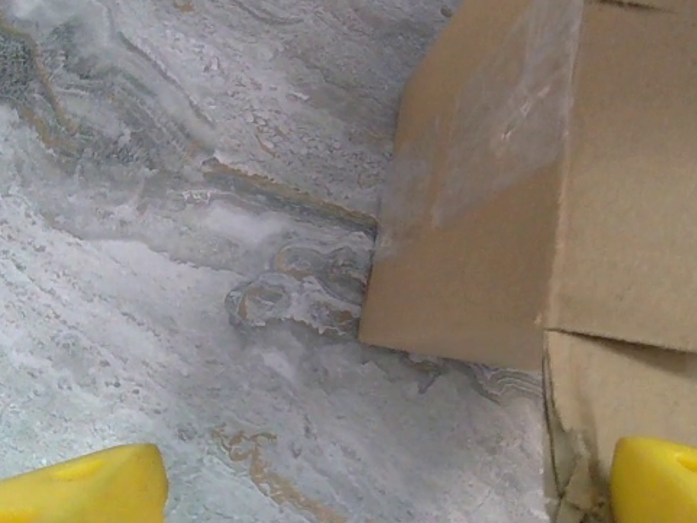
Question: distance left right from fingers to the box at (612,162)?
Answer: 4.7 centimeters to the right

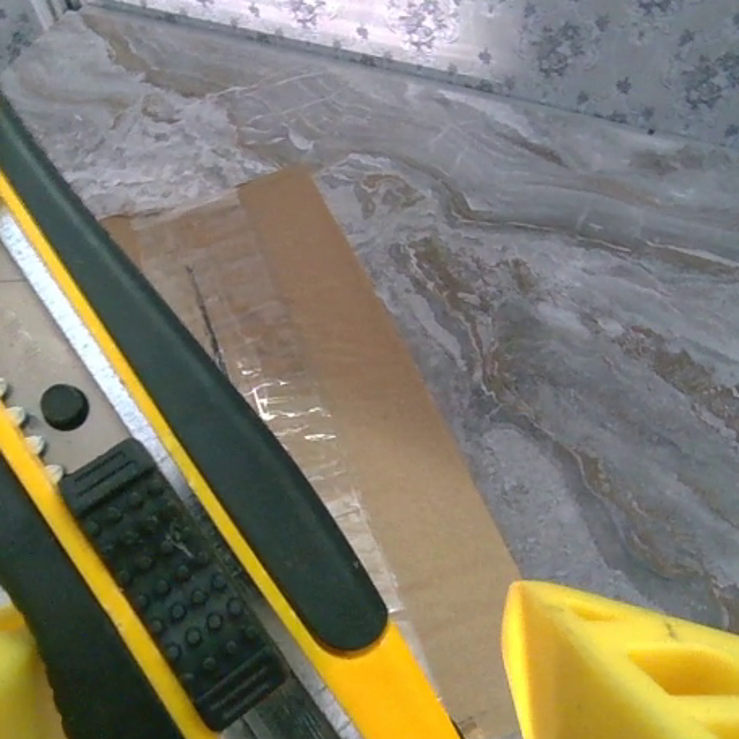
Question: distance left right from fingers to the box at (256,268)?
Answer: 1.7 centimeters to the left

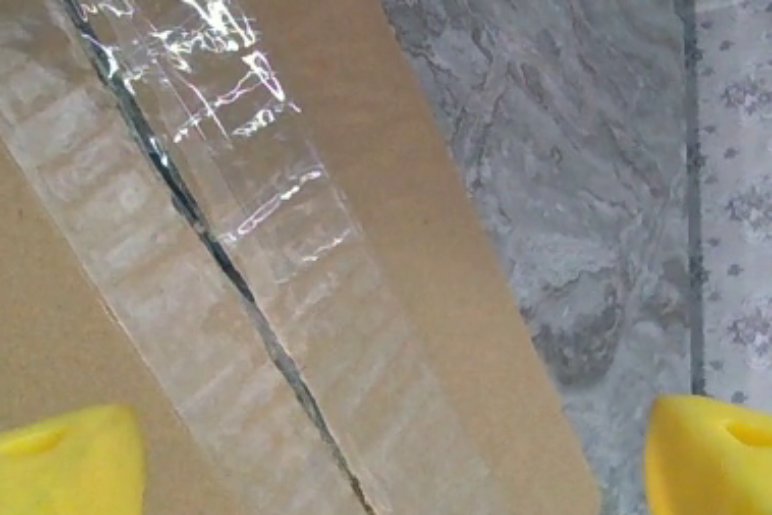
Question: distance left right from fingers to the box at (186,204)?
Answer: 3.2 centimeters to the left

